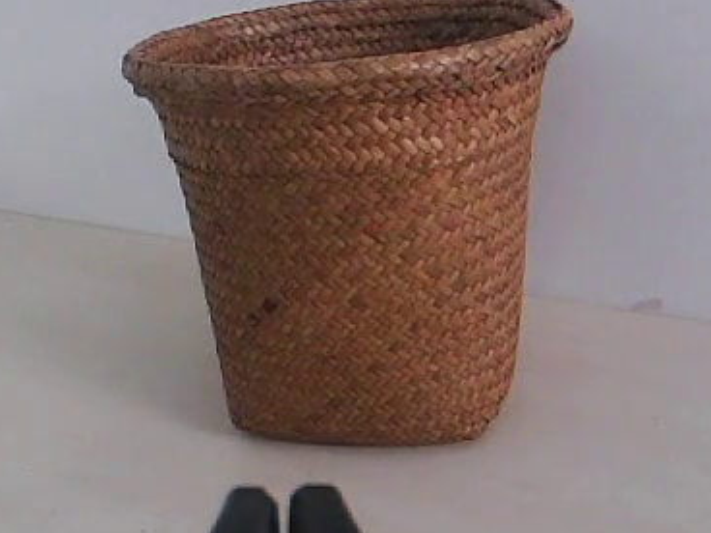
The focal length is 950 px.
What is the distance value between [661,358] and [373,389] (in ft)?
0.728

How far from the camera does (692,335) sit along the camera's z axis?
68.3 cm

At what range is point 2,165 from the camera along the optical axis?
1053 mm

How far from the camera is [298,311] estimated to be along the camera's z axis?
0.536 meters

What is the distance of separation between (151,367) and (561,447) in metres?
0.306

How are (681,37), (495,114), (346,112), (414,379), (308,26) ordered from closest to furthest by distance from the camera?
(346,112), (495,114), (414,379), (681,37), (308,26)

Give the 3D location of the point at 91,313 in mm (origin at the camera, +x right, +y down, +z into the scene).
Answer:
(-226, 40, 803)

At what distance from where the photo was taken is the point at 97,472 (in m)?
0.585

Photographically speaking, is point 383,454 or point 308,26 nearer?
point 383,454

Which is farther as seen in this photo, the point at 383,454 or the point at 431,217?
the point at 383,454

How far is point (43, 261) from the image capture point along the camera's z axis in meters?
0.927

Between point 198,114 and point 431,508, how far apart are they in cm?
24.9

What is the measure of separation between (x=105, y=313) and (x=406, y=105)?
424 millimetres

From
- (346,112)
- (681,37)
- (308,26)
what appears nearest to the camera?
(346,112)

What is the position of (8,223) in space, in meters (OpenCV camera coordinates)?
(-0.386, -0.049, 1.042)

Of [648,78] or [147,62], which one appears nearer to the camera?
[147,62]

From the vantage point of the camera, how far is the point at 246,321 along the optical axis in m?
0.555

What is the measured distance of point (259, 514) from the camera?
104 millimetres

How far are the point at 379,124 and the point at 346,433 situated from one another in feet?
0.657

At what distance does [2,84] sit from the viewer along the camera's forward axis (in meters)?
0.995

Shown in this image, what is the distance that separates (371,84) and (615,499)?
260 mm

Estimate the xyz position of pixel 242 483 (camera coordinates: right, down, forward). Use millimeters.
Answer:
(-67, 130, 561)

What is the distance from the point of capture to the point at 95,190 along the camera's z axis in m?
0.988
